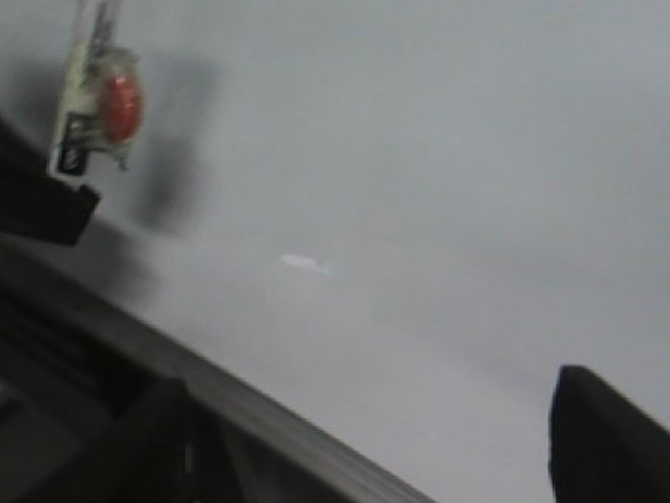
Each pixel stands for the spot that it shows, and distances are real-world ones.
Pixel 613,261 lies at a distance from pixel 616,411 of about 19 cm.
Pixel 596,460 is at a depth of 9 cm.
From the viewpoint of this photo, pixel 580,163 is 27 cm away.
The range from the camera to pixel 190,493 is 11 cm.
The Euclidean distance from pixel 596,460 to pixel 580,163 measures 20 cm.
